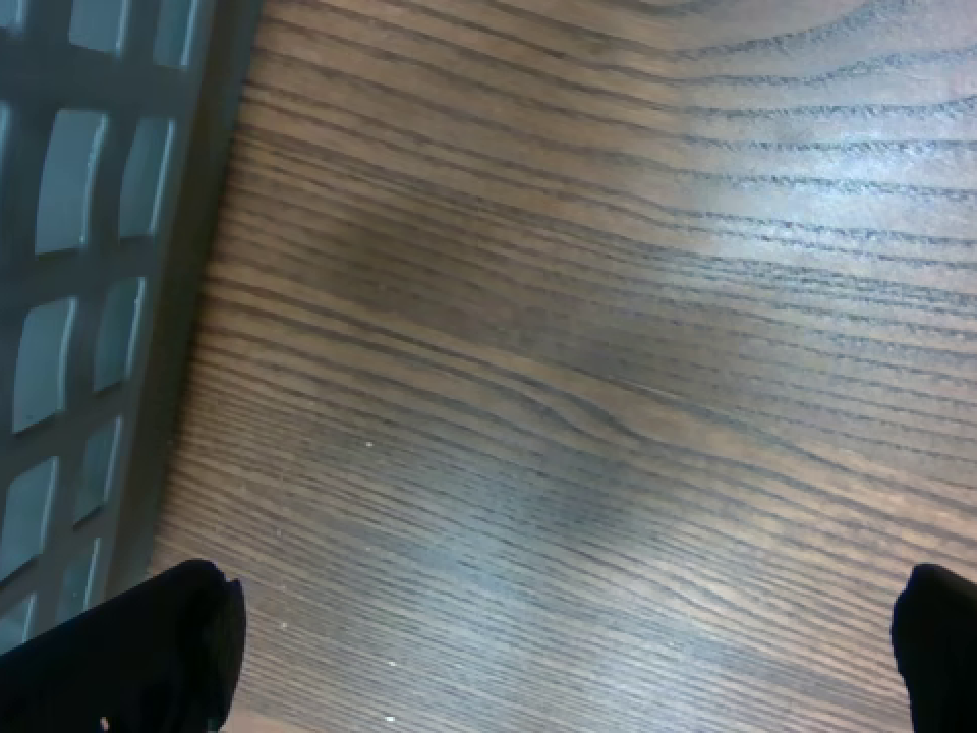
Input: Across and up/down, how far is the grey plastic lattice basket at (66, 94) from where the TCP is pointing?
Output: 77 mm to the left and 65 mm up
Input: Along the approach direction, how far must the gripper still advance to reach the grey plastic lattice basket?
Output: 45 mm
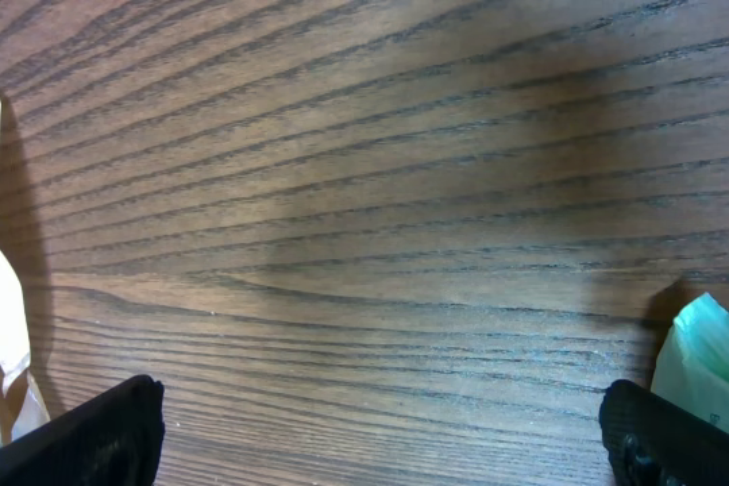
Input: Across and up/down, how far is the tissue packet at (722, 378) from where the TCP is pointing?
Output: 69 mm to the right and 8 mm up
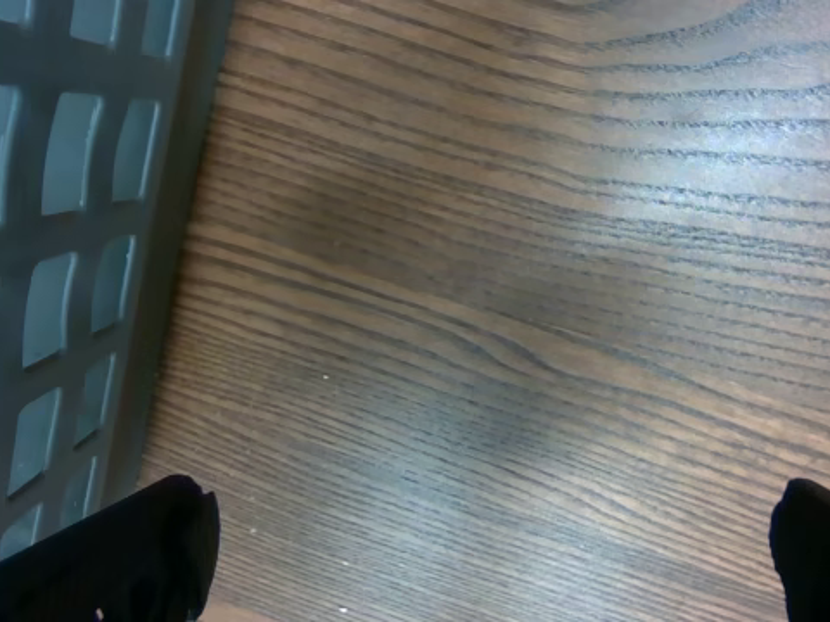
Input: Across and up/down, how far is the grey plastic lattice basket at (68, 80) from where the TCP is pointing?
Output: 78 mm to the left and 65 mm up
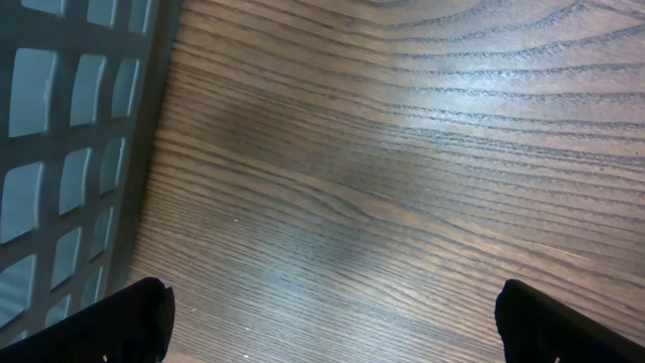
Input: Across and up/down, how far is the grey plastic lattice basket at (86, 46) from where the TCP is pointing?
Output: 78 mm to the left and 65 mm up
